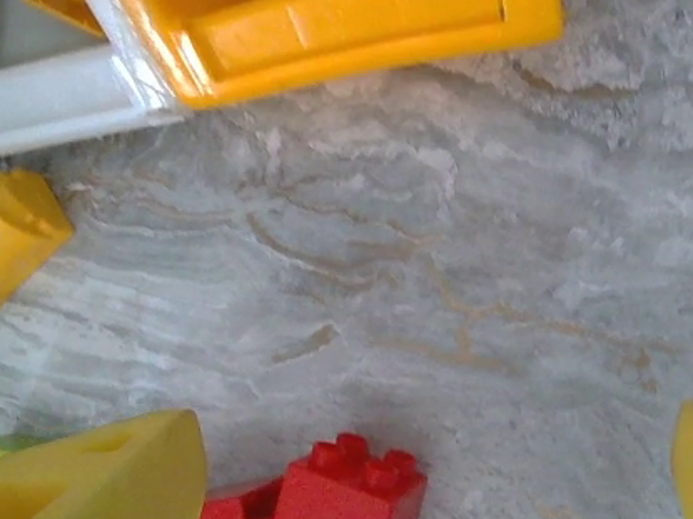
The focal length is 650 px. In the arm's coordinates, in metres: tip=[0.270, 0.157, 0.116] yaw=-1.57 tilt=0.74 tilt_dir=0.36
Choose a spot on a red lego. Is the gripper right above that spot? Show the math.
Red lego: at (348, 504)
Spot straight below the gripper: (545, 391)
Offset right in the image ≈ -0.048 m
Offset up in the image ≈ -0.027 m
Image right, in the arm's axes = (cos(yaw), sin(yaw)) = (cos(-1.57), sin(-1.57)) = (0.001, -1.000)
Image up, in the arm's axes = (-sin(yaw), cos(yaw)) = (1.000, 0.001)
Move = offset right * image right + offset up * image up = -0.048 * (0.001, -1.000) + (-0.027) * (1.000, 0.001) = (-0.027, 0.048) m
New position = tip + move = (0.270, 0.157) + (-0.027, 0.048) = (0.243, 0.205) m
Distance to move = sqrt((-0.027)^2 + 0.048^2) = 0.055 m
Lined up (within 0.02 m)? 0.055 >= 0.02, so no
